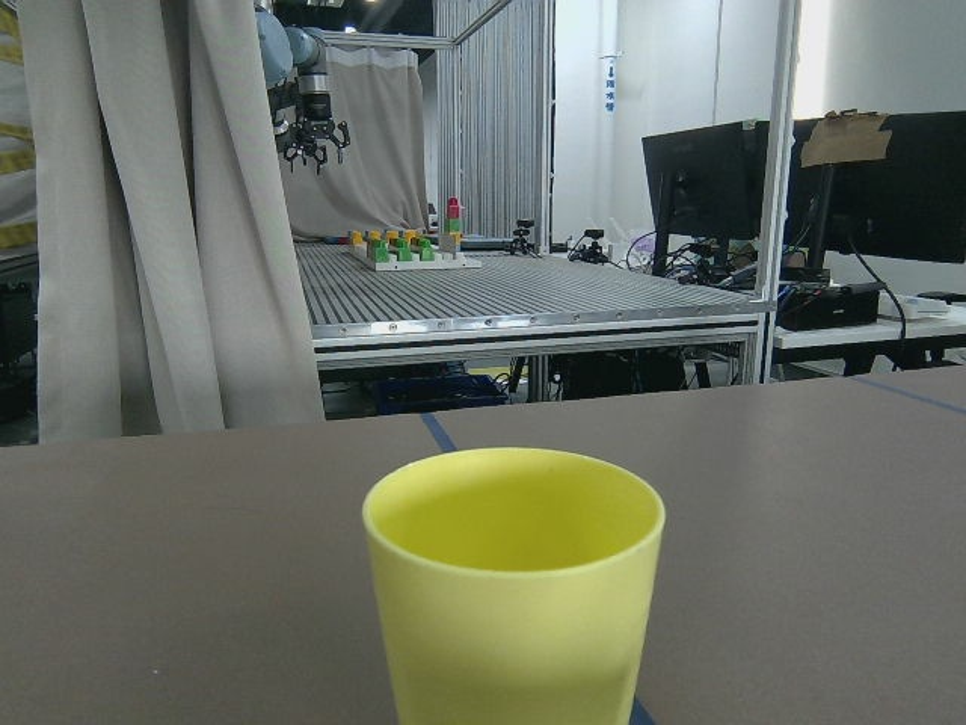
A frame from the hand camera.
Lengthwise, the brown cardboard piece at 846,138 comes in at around seven inches.
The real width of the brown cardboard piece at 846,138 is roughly four inches.
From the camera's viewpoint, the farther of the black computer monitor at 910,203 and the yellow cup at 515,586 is the black computer monitor.
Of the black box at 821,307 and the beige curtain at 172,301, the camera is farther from the black box.
